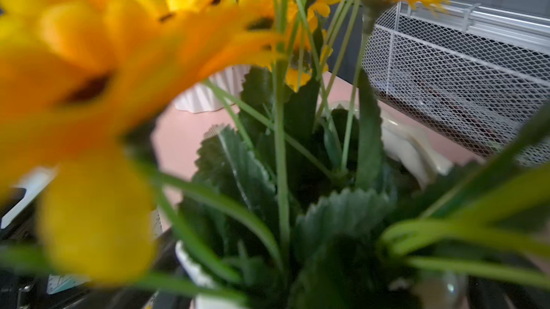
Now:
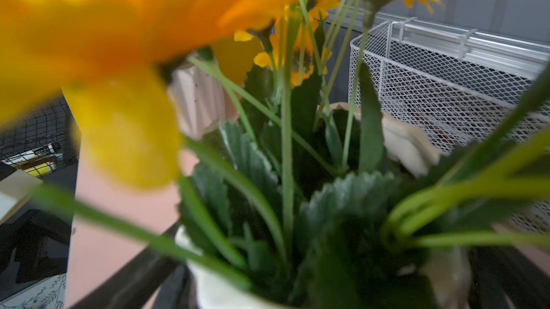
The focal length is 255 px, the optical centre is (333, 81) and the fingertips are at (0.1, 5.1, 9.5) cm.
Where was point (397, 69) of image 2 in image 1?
[405, 41]
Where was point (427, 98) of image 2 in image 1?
[433, 66]
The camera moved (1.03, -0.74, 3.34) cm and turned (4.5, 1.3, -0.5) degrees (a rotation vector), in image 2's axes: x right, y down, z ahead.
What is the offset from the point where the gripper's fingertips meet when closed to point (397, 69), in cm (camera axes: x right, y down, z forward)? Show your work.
Same point in image 1: (405, 41)
Lens distortion: small
With the camera's turn undone = (405, 41) rotated by (-4.5, -1.3, 0.5) degrees = (398, 62)
Disparity in y = 62 − 69 = -7 px, too small to triangulate
Estimated depth ≈ 27.0 cm
Right of the camera ≈ 6.7 cm
Down from the camera ≈ -1.1 cm
From the fingertips = (right, down, depth) − fingertips = (6.7, -1.1, 27.0) − (0.1, 5.1, 9.5) = (6.6, -6.2, 17.5) cm
Would the fingertips close on that exact spot? no
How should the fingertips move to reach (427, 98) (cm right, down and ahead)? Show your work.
Same point in image 1: (433, 66)
Lens distortion: small, but non-square pixels can throw off triangulation
Estimated depth ≈ 27.1 cm
Right of the camera = (x − centre x) × depth ÷ focal length = (427 − 333) × 27.1 ÷ 255 = 10.0 cm
Down from the camera = (y − centre y) × depth ÷ focal length = (98 − 81) × 27.1 ÷ 255 = 1.8 cm
From the fingertips = (right, down, depth) − fingertips = (10.0, 1.8, 27.1) − (0.1, 5.1, 9.5) = (9.9, -3.3, 17.6) cm
Would the fingertips close on that exact spot? no
